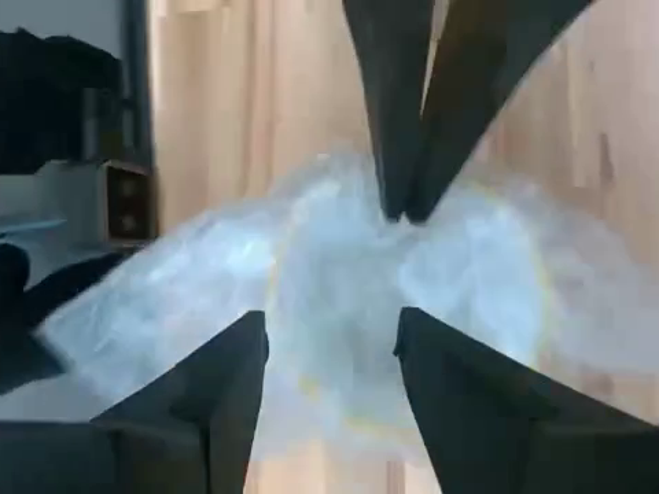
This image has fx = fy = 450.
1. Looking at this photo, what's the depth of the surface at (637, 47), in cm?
That's 24.1 cm.
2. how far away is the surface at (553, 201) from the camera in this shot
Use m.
About 0.246 m.
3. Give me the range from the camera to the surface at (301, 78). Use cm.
It's 25.8 cm away.
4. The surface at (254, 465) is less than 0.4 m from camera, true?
yep
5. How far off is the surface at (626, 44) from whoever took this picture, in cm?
Around 24.1 cm.
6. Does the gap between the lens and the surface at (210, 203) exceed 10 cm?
yep
